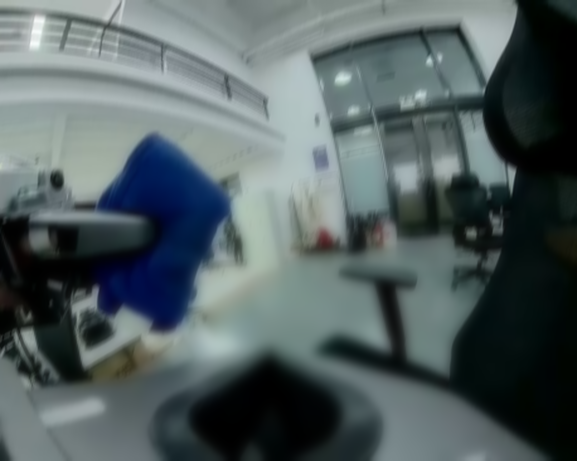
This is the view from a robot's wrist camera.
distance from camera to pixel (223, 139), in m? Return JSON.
{"answer_m": 3.45}
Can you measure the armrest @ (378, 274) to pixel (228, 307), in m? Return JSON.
{"answer_m": 2.27}
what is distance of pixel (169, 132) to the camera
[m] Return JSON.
{"answer_m": 2.56}
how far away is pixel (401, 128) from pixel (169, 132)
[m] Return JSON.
{"answer_m": 4.18}
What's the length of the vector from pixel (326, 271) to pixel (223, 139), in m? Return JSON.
{"answer_m": 3.08}
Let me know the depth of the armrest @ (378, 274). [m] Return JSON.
{"answer_m": 0.51}
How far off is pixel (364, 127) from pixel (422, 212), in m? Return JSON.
{"answer_m": 2.07}
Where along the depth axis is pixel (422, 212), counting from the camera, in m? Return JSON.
{"answer_m": 3.47}
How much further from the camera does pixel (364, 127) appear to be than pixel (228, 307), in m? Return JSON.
{"answer_m": 1.38}
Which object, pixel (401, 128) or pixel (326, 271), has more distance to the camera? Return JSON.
{"answer": "pixel (401, 128)"}
